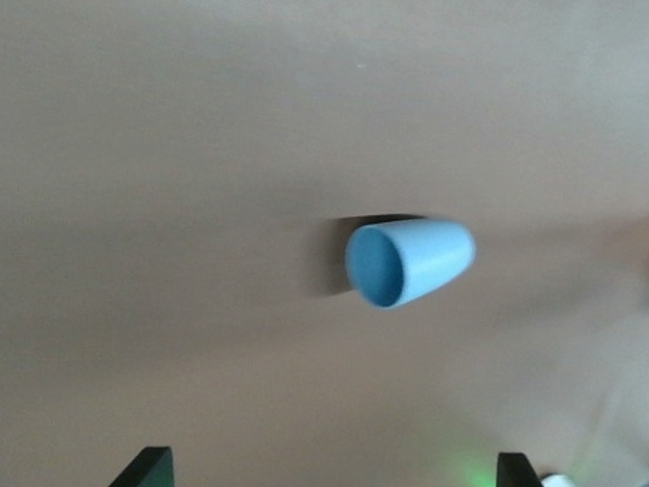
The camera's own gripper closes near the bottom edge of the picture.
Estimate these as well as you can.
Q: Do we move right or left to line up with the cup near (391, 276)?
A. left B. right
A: B.
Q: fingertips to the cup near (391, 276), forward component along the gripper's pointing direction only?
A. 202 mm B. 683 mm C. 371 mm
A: C.
